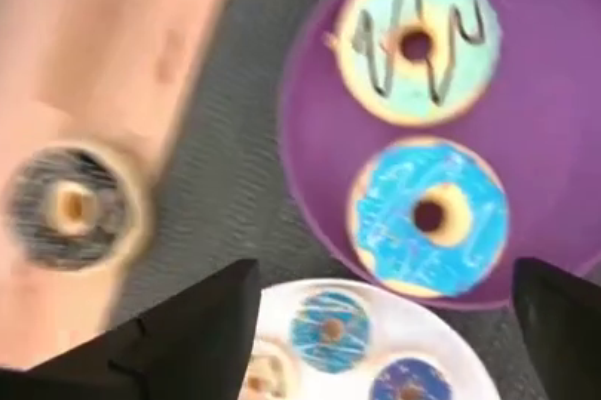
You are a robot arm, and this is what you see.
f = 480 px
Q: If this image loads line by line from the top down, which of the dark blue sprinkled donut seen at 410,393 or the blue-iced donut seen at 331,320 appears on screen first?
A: The blue-iced donut.
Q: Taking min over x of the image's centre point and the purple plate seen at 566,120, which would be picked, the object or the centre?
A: The centre.
